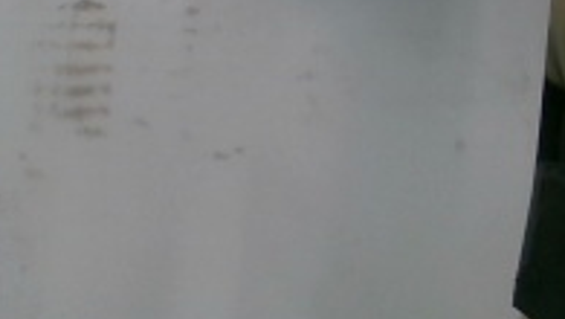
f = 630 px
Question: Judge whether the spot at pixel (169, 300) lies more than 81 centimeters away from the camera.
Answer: Nope.

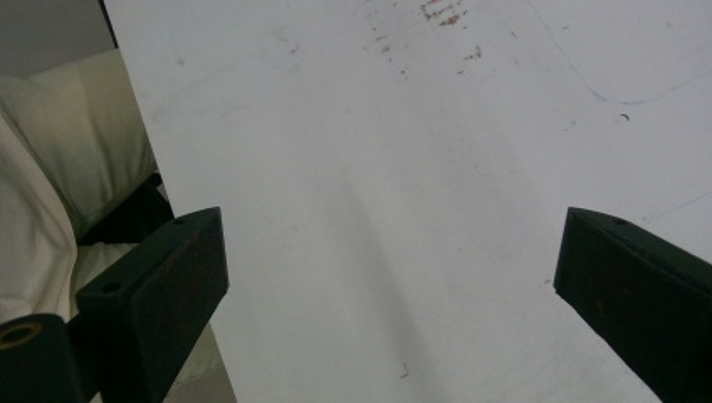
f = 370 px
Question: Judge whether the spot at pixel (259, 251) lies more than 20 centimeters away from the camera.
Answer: Yep.

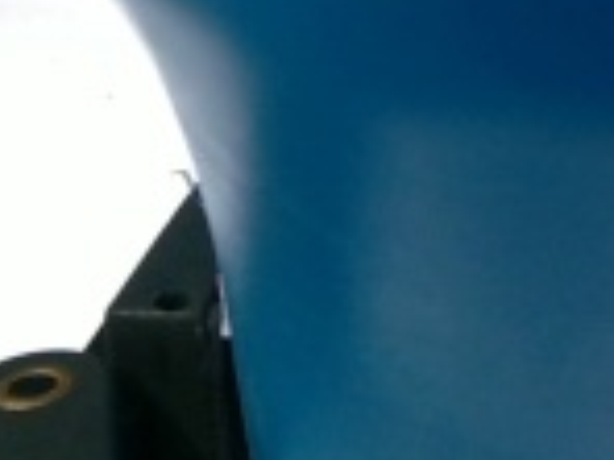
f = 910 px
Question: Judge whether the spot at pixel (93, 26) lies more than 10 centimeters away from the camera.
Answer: Yep.

